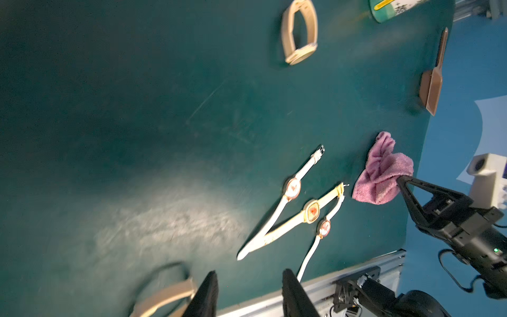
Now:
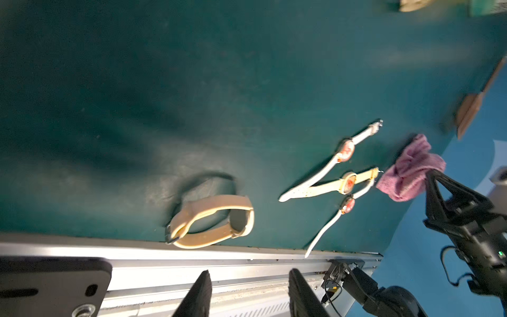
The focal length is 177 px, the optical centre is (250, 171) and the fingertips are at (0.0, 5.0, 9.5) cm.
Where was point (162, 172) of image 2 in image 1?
[106, 288]
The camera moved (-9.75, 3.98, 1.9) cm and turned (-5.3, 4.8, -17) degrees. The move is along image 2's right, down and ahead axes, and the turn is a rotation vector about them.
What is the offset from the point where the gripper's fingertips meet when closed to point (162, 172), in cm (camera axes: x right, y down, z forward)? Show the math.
In image 1: (106, 288)
Lens distortion: small
Without the rotation = (106, 288) rotated by (5.3, -4.8, 17) degrees = (60, 224)
Disparity in x = 60 − 162 = -102 px
Pixels from centre = 60 − 250 = -190 px
Depth = (focal length × move right − pixels from centre × move ahead) / disparity = (177 × (-9.75) − (-190) × 1.9) / (-102) = (-1725.75 − (-361)) / (-102) = -1364.75 / (-102) = 13.4 cm
Right of the camera = (x − centre x) × depth / focal length = (162 − 250) × 13.4 / 177 = -6.7 cm
Down from the camera = (y − centre y) × depth / focal length = (172 − 171) × 13.4 / 177 = 0.1 cm
Offset = (right, down, depth) − fingertips = (-6.7, 0.1, 13.4) − (0.0, 5.0, 9.5) = (-6.7, -4.9, 3.9) cm
Between the fingers? no
